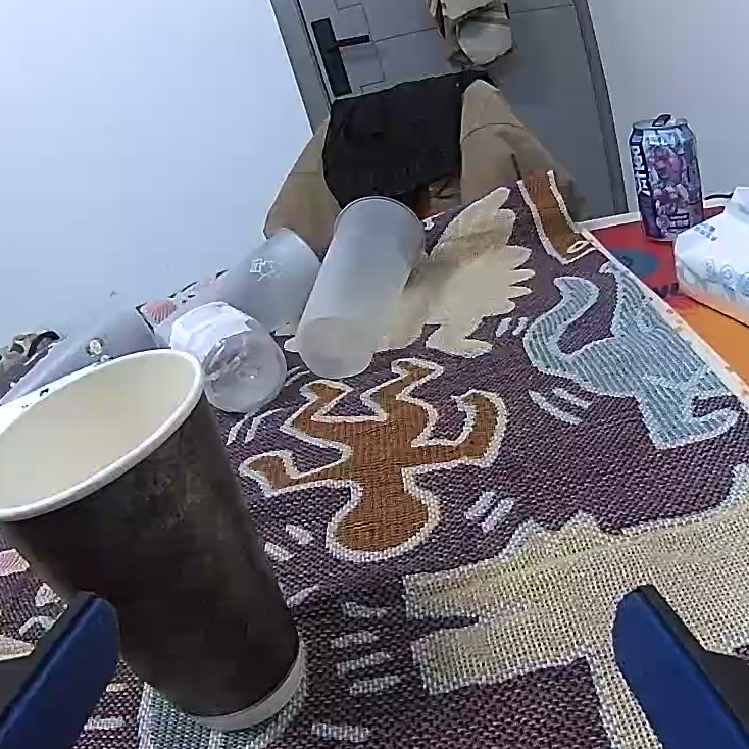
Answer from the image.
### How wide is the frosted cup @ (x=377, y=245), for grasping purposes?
0.067 m

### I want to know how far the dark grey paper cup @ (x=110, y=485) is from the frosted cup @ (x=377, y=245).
0.412 m

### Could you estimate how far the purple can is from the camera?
0.481 m

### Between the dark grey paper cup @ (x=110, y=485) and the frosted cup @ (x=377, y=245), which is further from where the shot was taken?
the frosted cup

